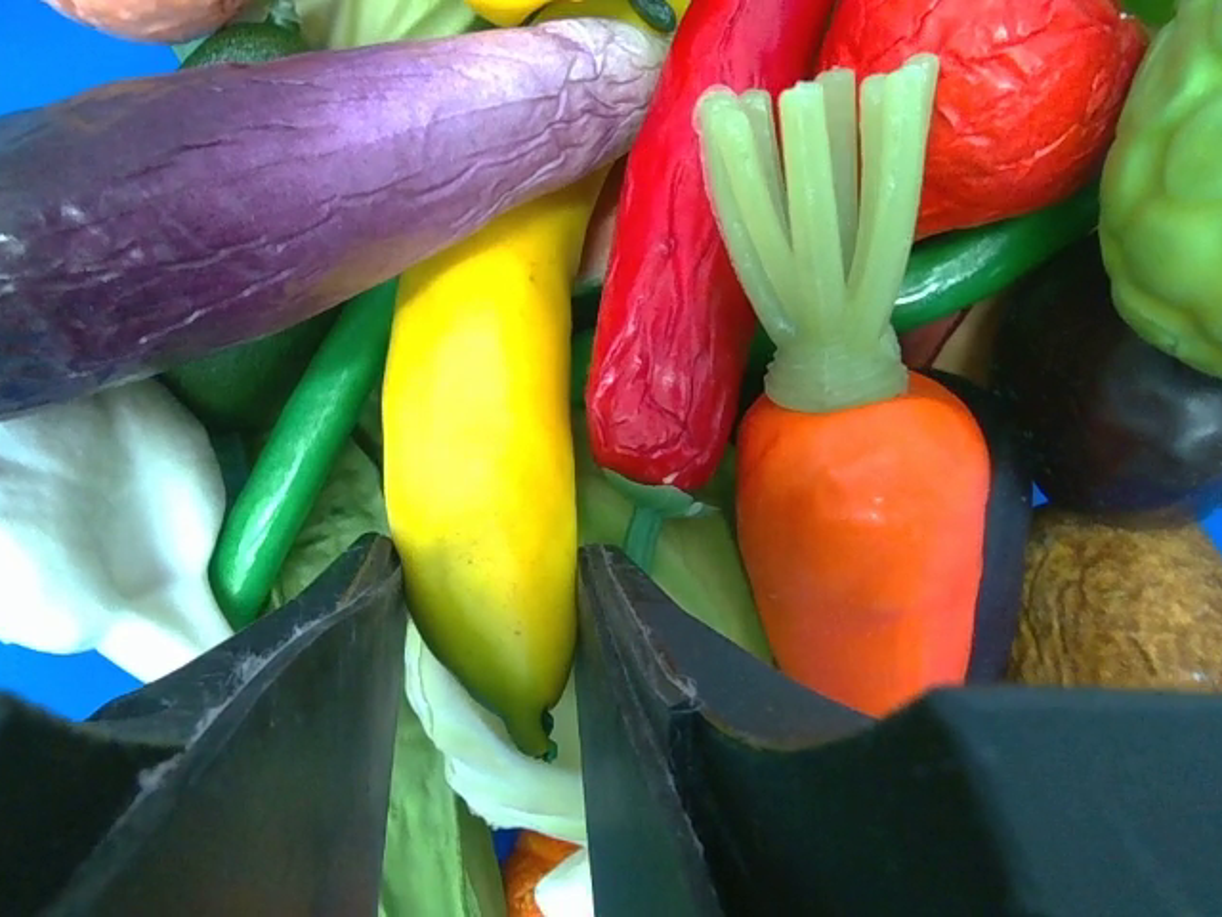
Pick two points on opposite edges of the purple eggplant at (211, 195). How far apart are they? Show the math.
Physical span: about 3.8 cm
Edges: (177, 71), (251, 338)
Span in pixels = sqrt((251 - 177)^2 + (338 - 71)^2) = 277 px
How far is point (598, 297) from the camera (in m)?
0.158
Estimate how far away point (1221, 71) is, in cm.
10.1
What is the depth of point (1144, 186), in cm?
11.1
